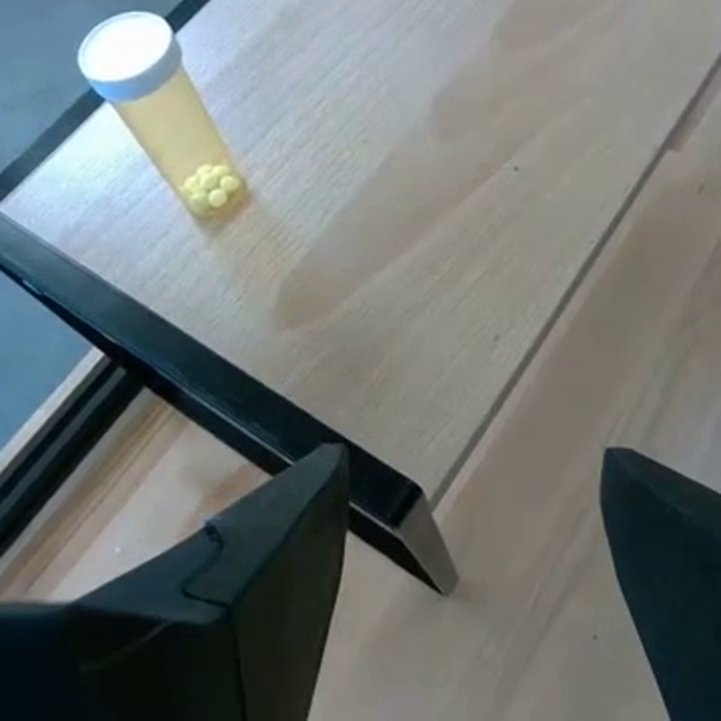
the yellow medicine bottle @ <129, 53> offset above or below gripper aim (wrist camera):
7.6 cm up
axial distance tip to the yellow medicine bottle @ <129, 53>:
9.7 cm
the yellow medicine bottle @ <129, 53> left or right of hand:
left
